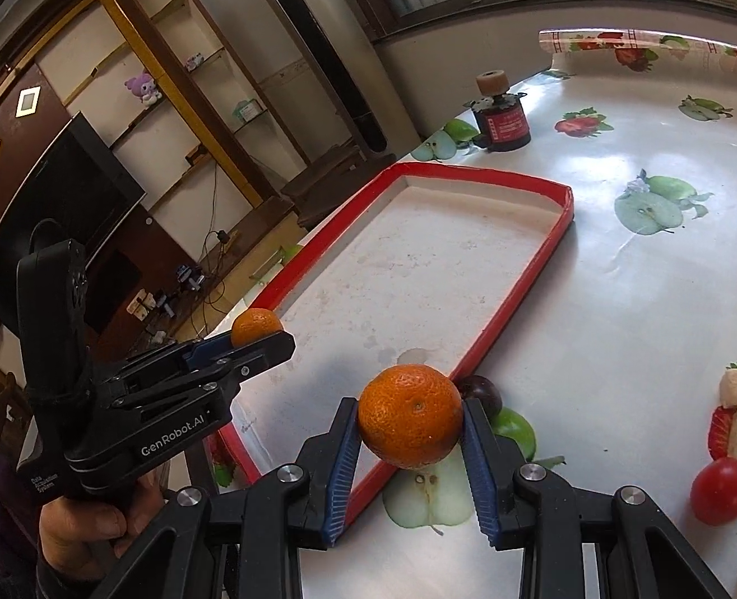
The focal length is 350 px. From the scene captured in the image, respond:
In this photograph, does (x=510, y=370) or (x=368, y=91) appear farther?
(x=368, y=91)

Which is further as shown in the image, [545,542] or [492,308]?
[492,308]

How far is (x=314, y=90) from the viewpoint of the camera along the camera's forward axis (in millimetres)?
1850

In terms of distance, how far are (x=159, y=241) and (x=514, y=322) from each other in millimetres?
2079

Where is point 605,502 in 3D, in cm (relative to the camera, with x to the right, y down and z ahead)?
(5.4, 4.7, 5.6)

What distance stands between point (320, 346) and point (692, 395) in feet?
0.856

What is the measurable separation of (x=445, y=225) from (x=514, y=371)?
153 mm

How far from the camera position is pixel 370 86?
166.5cm

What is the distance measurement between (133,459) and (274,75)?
2.229 meters

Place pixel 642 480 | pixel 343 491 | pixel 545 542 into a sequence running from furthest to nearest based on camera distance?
1. pixel 642 480
2. pixel 343 491
3. pixel 545 542

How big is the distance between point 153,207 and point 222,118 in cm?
64.1

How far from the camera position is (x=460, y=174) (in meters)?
0.297

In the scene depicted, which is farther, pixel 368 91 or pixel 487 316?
pixel 368 91

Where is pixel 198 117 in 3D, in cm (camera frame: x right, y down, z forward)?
(-96.7, -100.9, 155.8)

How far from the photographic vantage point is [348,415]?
0.344 feet

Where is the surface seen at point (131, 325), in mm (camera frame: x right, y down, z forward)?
(-1480, 135, 1774)

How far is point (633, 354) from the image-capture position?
0.488ft

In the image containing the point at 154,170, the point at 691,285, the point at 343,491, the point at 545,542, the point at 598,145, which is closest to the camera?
the point at 545,542

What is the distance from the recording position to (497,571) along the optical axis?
118 millimetres

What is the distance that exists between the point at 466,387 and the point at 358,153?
152.7 cm

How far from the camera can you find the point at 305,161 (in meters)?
1.945

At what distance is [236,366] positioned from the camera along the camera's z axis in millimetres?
170

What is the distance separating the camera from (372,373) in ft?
0.763
